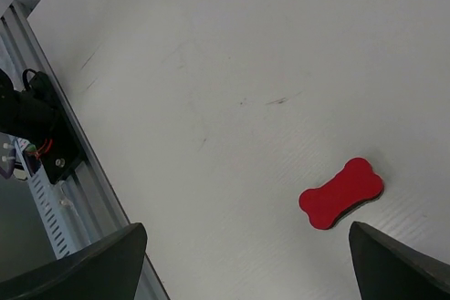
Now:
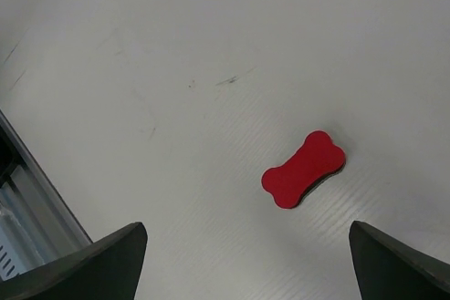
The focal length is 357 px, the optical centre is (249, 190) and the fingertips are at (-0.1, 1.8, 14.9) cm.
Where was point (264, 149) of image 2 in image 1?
[305, 170]
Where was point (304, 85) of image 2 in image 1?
[349, 111]
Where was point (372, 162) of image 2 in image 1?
[411, 193]
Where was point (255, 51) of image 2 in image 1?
[305, 75]
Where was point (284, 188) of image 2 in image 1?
[320, 209]
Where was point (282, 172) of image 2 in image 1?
[319, 194]
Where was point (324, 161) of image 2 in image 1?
[361, 188]
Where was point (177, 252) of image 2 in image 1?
[213, 259]
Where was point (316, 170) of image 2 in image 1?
[352, 195]
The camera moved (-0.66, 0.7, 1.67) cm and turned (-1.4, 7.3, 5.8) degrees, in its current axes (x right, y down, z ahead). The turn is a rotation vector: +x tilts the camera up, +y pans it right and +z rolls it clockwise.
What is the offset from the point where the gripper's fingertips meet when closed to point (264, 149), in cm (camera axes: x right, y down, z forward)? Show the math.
Same point in image 1: (305, 170)
Lens distortion: small
Without the rotation = (305, 170) rotated by (1.4, -7.3, -5.8) degrees = (256, 158)
Shift in y = 158 - 149 = 9 px, too small to triangulate
Depth ≈ 34.1 cm
Right of the camera = (x - centre x) · depth / focal length = (264 - 249) · 34.1 / 357 = 1.4 cm
Down from the camera = (y - centre y) · depth / focal length = (149 - 190) · 34.1 / 357 = -3.9 cm
Offset = (right, down, depth) - fingertips = (1.4, -3.9, 34.1) - (-0.1, 1.8, 14.9) = (1.5, -5.7, 19.2) cm
Would closing now pinch that exact spot? no
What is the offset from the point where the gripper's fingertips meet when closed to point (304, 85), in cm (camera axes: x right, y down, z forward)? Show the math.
Same point in image 1: (349, 111)
Lens distortion: small
Without the rotation = (349, 111) rotated by (1.4, -7.3, -5.8) degrees = (293, 97)
Shift in y = 97 - 85 = 12 px
Pixels from centre = 97 - 190 = -93 px
Depth = (focal length · move down - pixels from centre · move ahead) / shift = (357 · 0.7 - (-93) · 1.67) / 12 = (249.9 - (-155.31)) / 12 = 405.21 / 12 = 33.8 cm
Right of the camera = (x - centre x) · depth / focal length = (304 - 249) · 33.8 / 357 = 5.2 cm
Down from the camera = (y - centre y) · depth / focal length = (85 - 190) · 33.8 / 357 = -9.9 cm
Offset = (right, down, depth) - fingertips = (5.2, -9.9, 33.8) - (-0.1, 1.8, 14.9) = (5.3, -11.7, 18.9) cm
Would closing now pinch that exact spot? no
